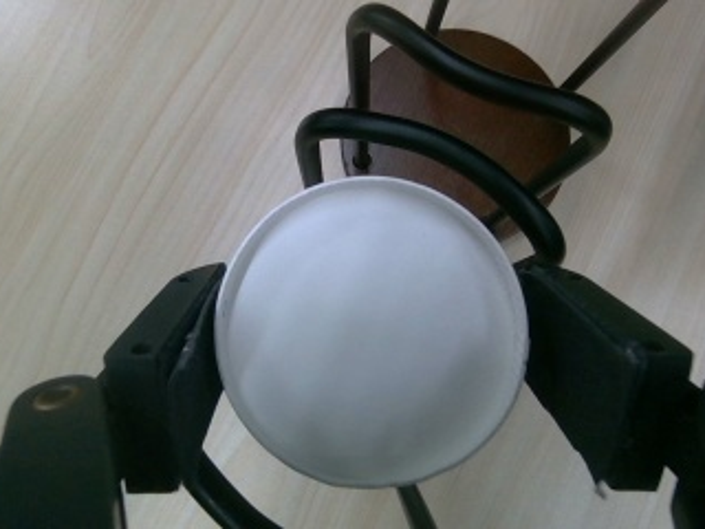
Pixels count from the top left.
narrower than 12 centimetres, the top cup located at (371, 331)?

yep

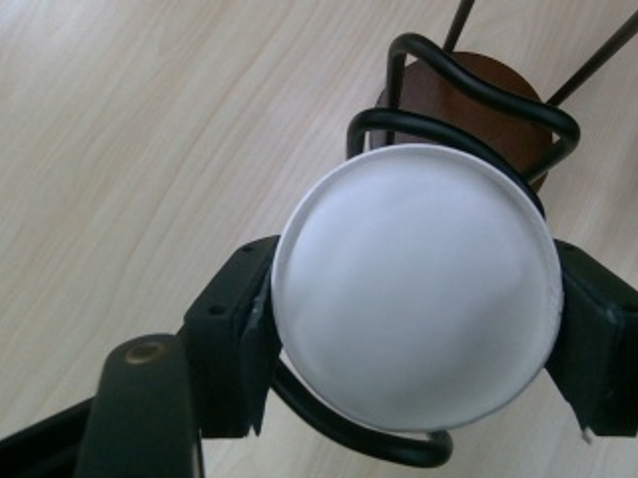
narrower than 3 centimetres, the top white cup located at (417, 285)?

nope

